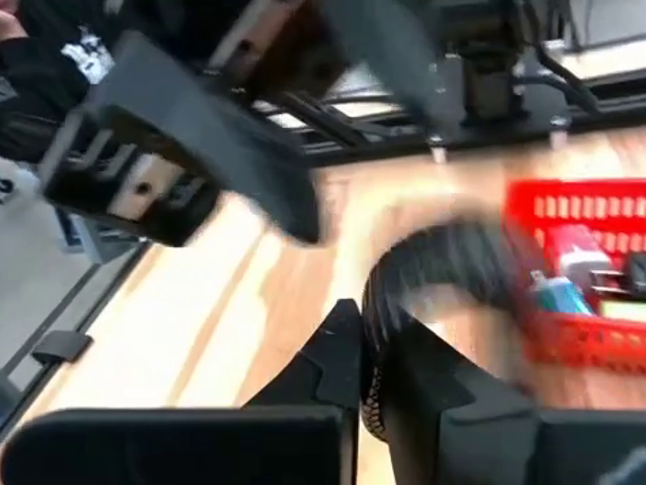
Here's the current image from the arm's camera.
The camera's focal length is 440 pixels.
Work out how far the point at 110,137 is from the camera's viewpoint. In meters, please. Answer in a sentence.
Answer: Its depth is about 0.140 meters.
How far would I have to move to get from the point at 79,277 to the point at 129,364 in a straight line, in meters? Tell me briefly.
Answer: Close to 1.752 meters.
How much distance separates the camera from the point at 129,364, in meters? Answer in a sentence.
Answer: It's roughly 0.359 meters from the lens.
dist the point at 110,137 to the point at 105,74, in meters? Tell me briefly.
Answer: 0.025 meters or so.
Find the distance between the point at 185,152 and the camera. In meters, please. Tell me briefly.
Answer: 0.138 meters.
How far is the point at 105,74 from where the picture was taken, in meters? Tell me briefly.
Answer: About 0.121 meters.
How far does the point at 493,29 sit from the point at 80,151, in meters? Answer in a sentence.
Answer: The distance is about 0.333 meters.
